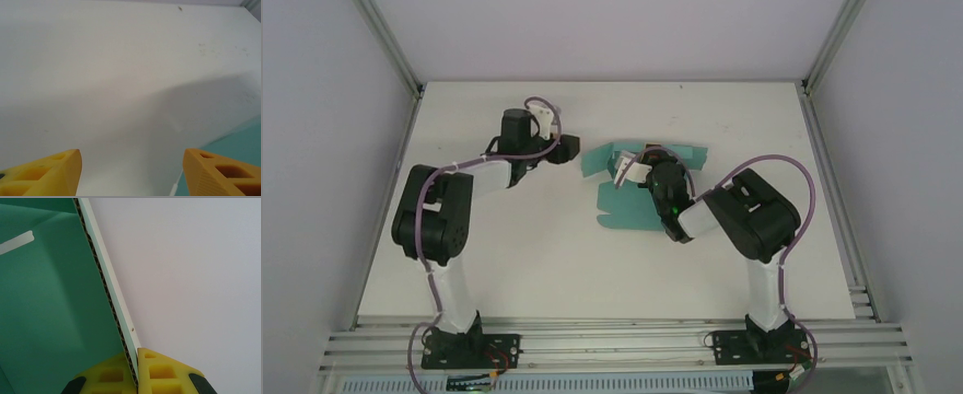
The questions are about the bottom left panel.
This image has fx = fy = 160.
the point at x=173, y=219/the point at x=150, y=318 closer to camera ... the point at x=173, y=219
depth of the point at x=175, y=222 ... 326 mm
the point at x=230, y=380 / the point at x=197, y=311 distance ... 192 mm
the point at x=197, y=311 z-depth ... 361 mm
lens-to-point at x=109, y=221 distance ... 357 mm
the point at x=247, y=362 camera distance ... 362 mm
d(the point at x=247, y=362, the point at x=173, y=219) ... 359 mm
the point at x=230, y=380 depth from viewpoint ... 383 mm
